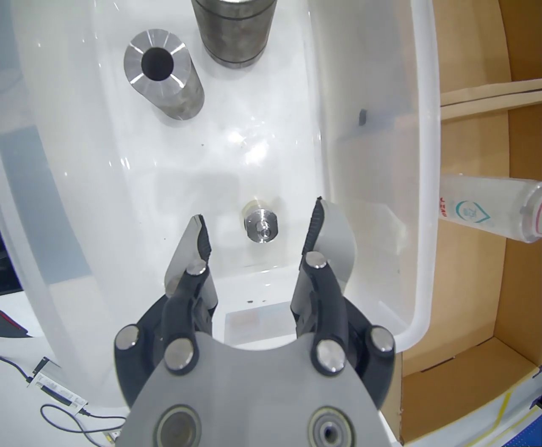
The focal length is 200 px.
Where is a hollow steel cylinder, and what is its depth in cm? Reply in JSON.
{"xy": [165, 76], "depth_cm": 11.6}
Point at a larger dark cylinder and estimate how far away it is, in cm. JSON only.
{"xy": [235, 30], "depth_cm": 11.2}
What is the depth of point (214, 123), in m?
0.167
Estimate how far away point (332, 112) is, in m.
0.163
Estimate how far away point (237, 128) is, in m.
0.170
